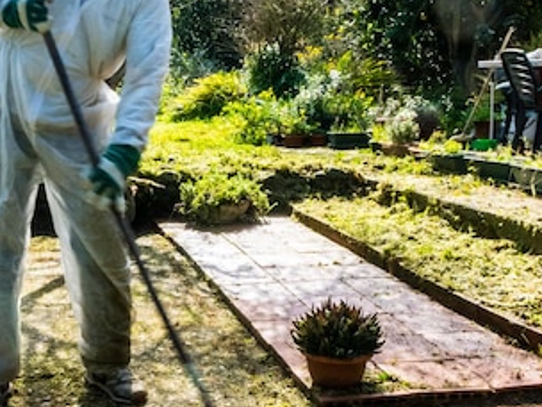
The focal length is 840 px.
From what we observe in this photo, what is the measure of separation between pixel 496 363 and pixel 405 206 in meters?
2.65

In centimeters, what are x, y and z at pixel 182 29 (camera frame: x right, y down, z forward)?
(-193, -381, 1814)

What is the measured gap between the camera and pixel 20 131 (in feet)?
9.74

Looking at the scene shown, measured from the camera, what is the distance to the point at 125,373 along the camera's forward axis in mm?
3166

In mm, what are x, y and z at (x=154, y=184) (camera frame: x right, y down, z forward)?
(-898, -143, 6411)

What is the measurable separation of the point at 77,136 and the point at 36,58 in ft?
1.04

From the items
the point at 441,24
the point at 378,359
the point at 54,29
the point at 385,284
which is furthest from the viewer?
the point at 441,24

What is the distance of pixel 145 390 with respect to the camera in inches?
124

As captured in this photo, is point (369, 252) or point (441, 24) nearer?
point (369, 252)

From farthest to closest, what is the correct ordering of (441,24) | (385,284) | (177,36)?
(177,36) > (441,24) > (385,284)

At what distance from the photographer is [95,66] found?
9.81 ft

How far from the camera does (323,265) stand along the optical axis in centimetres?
502

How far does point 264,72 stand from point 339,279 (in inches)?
334

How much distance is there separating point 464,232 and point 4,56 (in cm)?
326

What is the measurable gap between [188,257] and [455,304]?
5.90 feet

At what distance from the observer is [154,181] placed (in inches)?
256

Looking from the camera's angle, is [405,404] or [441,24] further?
[441,24]

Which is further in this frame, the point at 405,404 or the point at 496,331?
the point at 496,331

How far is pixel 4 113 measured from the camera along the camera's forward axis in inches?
116

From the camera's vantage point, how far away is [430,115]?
9.48m

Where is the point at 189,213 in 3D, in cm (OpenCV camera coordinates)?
(-60, 7, 620)

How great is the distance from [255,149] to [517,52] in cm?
270

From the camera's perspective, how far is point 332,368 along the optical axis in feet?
10.2
